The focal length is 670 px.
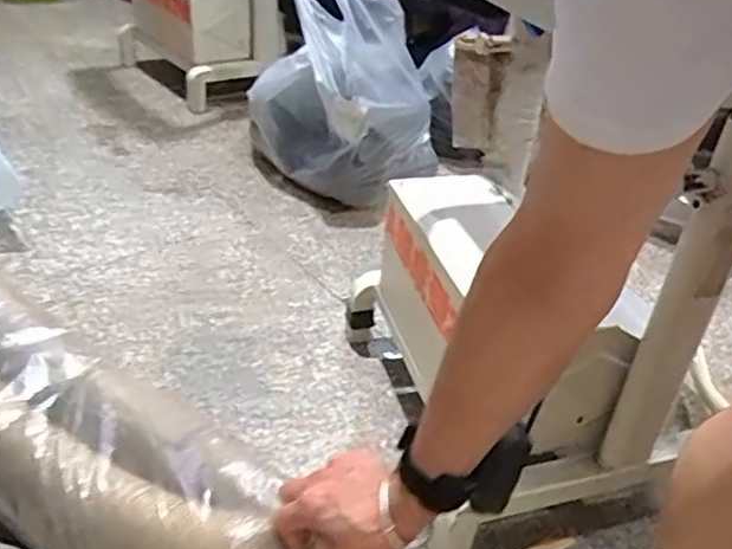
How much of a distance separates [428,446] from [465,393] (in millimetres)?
54

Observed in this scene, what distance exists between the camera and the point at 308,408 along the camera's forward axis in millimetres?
833

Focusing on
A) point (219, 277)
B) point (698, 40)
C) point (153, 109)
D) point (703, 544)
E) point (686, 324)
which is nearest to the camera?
point (698, 40)

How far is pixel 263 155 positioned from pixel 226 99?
0.32 m

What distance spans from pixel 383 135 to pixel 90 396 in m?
0.72

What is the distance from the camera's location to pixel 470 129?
82.3cm

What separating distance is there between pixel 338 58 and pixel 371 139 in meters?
0.15

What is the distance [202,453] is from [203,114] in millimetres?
1126

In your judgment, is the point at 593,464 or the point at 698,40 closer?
the point at 698,40

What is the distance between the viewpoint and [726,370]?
36.83 inches

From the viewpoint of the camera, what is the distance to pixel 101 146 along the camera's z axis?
140.2 cm

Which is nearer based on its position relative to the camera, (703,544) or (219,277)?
(703,544)

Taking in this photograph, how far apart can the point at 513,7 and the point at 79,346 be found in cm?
57.7

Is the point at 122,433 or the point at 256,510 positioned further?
the point at 122,433

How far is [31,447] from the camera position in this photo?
606mm

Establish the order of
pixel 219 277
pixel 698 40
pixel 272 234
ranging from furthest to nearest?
pixel 272 234 > pixel 219 277 > pixel 698 40

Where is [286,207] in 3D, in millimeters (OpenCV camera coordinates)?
(-140, -122, 1226)

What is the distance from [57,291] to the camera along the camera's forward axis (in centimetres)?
99.8

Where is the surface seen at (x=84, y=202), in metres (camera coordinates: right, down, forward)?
(-0.479, -0.125, 1.205)

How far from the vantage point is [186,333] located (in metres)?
0.95

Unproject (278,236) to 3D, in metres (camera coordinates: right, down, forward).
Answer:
(-0.145, -0.066, 1.150)

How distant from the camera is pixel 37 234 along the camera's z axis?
1110 millimetres

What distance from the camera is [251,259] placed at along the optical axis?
3.582 ft
